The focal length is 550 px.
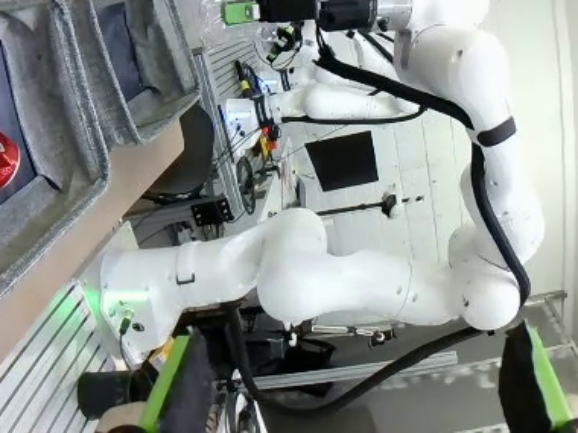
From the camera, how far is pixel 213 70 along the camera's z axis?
2.031 meters

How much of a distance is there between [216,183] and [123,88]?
1.222 metres

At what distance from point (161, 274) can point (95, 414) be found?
264 millimetres

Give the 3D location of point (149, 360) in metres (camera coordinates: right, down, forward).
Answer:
(-0.272, 0.280, 1.023)

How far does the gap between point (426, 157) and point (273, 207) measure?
1.701 m

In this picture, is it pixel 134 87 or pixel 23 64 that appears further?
pixel 134 87

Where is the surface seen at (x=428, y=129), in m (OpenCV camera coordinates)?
(0.943, -0.589, 3.624)

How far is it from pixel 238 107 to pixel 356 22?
1.406m

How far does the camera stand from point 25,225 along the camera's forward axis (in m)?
0.525

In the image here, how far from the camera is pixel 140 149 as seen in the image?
2.827 ft

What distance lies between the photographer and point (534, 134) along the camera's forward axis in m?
3.602

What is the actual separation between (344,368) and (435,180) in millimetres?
1561

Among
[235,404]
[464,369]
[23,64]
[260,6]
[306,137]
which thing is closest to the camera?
[23,64]

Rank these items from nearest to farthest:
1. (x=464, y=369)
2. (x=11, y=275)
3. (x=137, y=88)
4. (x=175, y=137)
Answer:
1. (x=11, y=275)
2. (x=137, y=88)
3. (x=175, y=137)
4. (x=464, y=369)

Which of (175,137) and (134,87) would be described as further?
(175,137)

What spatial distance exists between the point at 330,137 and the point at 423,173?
114.1cm

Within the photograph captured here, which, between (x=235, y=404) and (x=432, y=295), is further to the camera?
(x=235, y=404)

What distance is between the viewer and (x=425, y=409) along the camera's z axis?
3.429 metres

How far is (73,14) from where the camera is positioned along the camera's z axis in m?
0.603

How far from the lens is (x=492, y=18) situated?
3.329 meters

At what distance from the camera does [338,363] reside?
4183 millimetres

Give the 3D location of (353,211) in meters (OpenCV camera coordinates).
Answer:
(0.462, -0.032, 3.921)

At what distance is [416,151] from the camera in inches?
145.29
